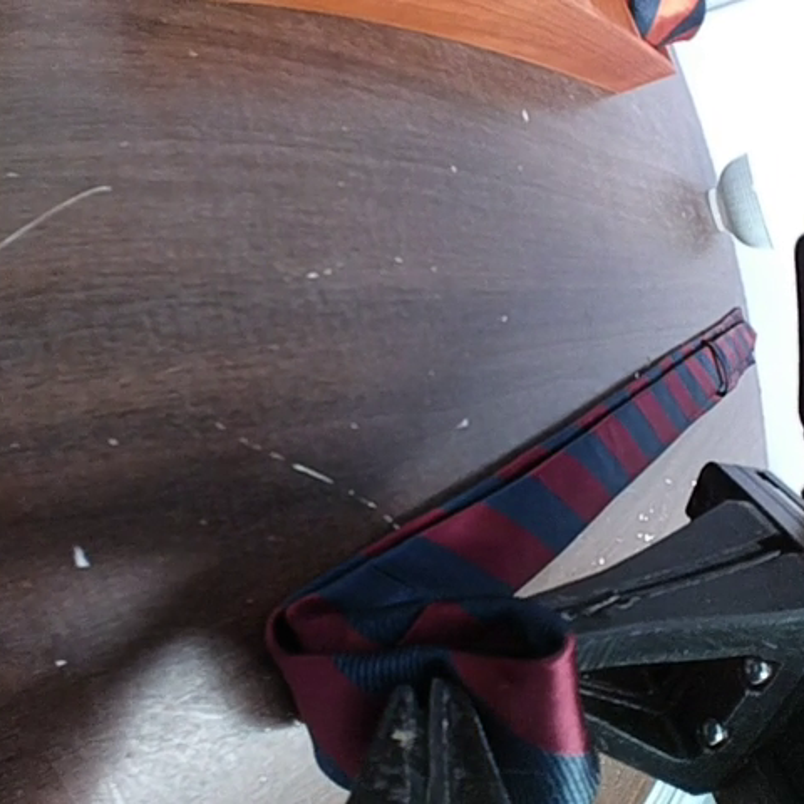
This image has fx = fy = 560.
- L/R offset to the striped fabric at pixel (424, 607) from the tips?
- Maybe 0.1 cm to the left.
- vertical offset of the striped fabric at pixel (424, 607) from the tool axis in the gripper's frame?
- I'd say 0.9 cm up.
- How far forward along the gripper's axis does the striped fabric at pixel (424, 607) sit relative to the gripper's fingertips?
- The striped fabric at pixel (424, 607) is 1.7 cm ahead.
